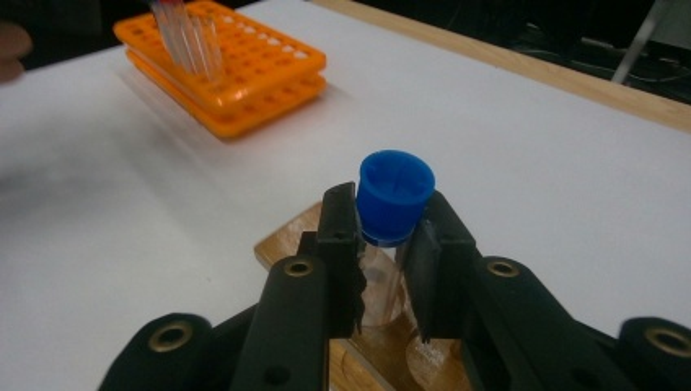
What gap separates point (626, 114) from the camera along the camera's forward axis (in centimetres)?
33.4

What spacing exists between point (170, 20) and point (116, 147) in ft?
0.41

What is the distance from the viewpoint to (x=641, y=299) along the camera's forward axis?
0.673 ft

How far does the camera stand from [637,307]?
0.20 m

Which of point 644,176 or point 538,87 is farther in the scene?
point 538,87

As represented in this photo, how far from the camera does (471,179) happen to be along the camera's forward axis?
0.915 feet

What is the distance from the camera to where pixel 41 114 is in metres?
0.36

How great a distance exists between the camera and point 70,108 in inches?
14.54

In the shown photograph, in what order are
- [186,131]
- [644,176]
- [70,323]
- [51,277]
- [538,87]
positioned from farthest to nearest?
[538,87]
[186,131]
[644,176]
[51,277]
[70,323]

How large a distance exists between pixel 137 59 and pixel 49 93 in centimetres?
10.5

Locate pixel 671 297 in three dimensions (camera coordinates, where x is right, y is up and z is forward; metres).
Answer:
(0.191, -0.060, 0.205)

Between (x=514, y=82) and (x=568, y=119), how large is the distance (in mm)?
76

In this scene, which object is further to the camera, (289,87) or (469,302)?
(289,87)

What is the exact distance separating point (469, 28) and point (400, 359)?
170.3cm

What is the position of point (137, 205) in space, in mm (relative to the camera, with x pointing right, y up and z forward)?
(-157, -8, 268)

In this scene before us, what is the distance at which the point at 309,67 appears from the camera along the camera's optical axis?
32.3cm

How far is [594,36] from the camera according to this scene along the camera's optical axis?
71.18 inches
